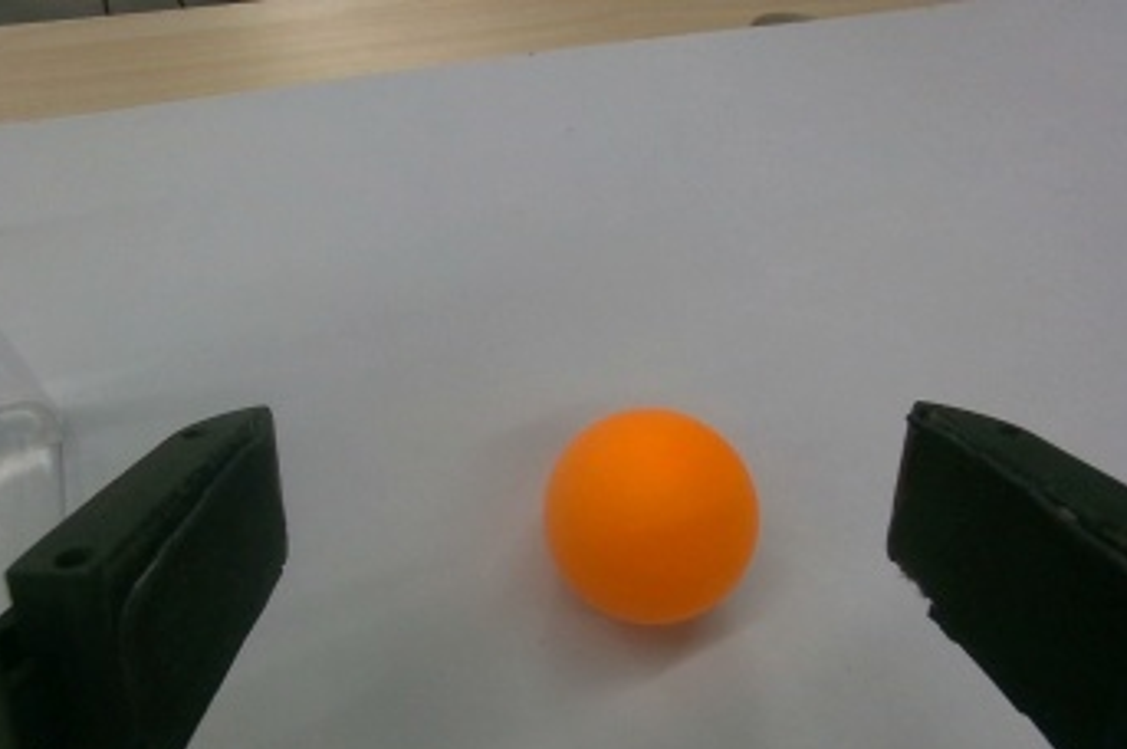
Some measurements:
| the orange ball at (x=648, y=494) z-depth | 12.0 cm |
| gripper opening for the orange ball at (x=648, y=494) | 3.7 cm |
